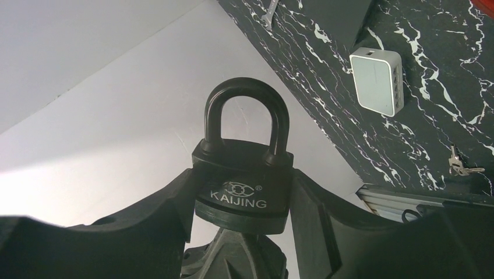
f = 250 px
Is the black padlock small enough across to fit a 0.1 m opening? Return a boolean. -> true
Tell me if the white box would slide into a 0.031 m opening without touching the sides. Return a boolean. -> false
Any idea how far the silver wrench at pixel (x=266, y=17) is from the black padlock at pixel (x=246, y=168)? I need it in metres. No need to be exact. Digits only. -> 0.50
